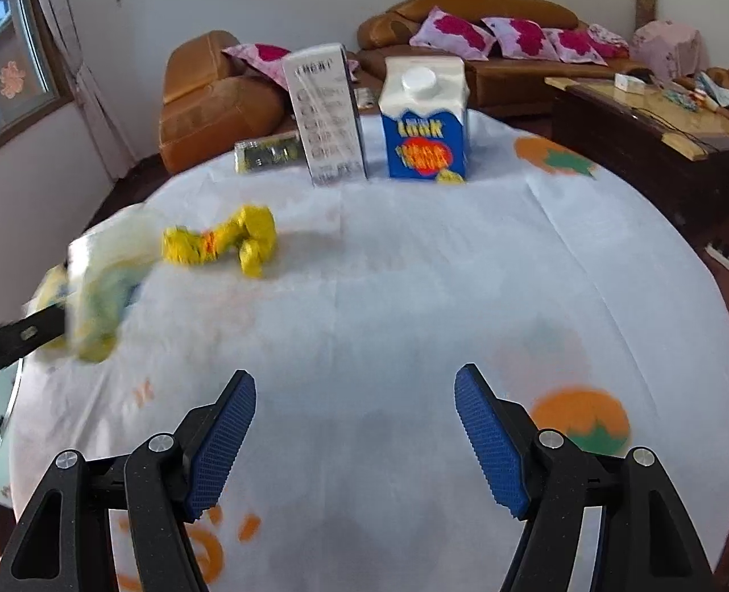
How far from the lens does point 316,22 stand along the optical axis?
6.300 feet

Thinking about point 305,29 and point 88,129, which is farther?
point 305,29

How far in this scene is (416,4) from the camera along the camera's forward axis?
69.75 inches

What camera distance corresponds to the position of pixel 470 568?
4.07 inches

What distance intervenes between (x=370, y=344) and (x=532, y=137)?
0.969ft

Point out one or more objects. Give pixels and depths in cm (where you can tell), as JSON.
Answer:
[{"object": "blue-and-white milk carton", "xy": [425, 119], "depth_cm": 26.4}, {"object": "small dark packet", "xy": [267, 153], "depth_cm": 35.8}, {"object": "round table", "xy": [411, 278], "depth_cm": 22.1}, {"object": "bag", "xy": [99, 285]}, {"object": "crumpled yellow wrapper", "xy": [224, 243], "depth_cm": 24.7}, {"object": "grey-white carton", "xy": [326, 115], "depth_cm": 27.6}]

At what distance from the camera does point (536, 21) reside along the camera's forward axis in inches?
71.58

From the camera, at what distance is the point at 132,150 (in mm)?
2031

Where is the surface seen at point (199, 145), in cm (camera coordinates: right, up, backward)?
(-55.8, 50.9, -101.9)

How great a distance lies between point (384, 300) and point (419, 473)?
0.106m

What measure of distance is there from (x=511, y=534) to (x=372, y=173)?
30.9 centimetres

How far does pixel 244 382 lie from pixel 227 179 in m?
0.317

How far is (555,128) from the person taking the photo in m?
1.276

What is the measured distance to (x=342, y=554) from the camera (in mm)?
116

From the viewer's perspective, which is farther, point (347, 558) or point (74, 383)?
point (74, 383)

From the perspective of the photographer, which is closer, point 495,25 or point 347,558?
point 347,558

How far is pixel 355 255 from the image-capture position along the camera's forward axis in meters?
0.245

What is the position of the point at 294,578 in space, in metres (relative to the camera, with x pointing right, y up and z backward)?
(-0.027, -0.117, -0.108)
